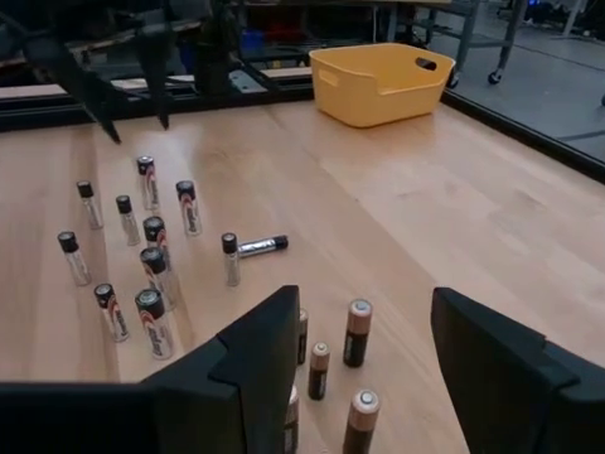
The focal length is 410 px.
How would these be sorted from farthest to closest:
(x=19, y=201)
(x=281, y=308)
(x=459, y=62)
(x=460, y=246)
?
(x=459, y=62)
(x=19, y=201)
(x=460, y=246)
(x=281, y=308)

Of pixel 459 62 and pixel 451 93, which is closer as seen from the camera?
pixel 451 93

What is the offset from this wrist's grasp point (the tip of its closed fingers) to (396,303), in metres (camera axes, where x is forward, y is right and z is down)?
(0.194, 0.053, 0.038)

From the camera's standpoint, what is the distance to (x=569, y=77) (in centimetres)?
399.0

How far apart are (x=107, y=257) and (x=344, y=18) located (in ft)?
10.750

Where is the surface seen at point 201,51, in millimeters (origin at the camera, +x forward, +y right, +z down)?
(585, -141, -247)

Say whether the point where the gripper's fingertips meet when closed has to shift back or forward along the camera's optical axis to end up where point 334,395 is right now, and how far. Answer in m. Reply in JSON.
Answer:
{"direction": "forward", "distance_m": 0.133}

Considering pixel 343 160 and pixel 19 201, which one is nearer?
pixel 19 201

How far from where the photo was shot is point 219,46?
0.583 meters

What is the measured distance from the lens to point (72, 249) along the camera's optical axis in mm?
293

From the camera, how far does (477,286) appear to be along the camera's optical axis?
12.55 inches

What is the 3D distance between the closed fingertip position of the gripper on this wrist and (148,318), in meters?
0.170

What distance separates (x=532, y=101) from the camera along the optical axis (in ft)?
11.048

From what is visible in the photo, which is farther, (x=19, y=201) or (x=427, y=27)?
(x=427, y=27)

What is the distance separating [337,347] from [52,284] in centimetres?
21.6

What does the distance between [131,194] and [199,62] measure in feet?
0.881

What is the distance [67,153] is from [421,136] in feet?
1.467

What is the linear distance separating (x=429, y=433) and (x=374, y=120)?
44.1 cm

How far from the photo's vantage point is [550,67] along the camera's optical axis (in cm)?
428.3

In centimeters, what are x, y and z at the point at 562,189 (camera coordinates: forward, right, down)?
(45.3, 30.3, -4.3)

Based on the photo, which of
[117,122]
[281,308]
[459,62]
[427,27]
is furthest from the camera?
[427,27]

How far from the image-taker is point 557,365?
0.062 m

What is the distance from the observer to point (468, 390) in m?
0.082

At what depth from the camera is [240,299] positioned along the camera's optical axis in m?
0.304

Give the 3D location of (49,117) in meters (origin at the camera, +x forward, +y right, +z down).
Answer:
(0.541, -0.321, -0.139)

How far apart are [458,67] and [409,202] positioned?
144.88 inches

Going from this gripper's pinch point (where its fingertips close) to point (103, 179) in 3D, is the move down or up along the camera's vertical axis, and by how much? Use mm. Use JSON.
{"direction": "up", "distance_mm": 69}
